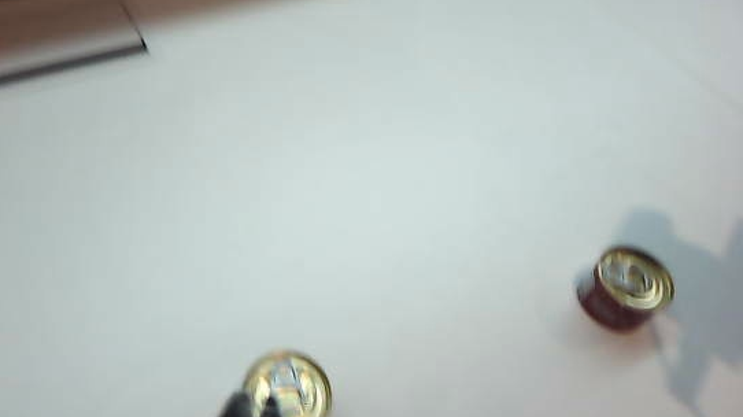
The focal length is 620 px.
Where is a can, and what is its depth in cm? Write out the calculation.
Pixel: (628, 286)
Edges: (594, 319), (656, 258)
Apparent span = √((656 - 594)² + (319 - 258)²) = 87 px
Actual span ≈ 6.3 cm
Depth = focal length · actual span / apparent span = 620 · 6.3 / 87 = 44.9 cm
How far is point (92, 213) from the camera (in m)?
0.486
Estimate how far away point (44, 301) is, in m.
0.434
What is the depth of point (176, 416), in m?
0.393
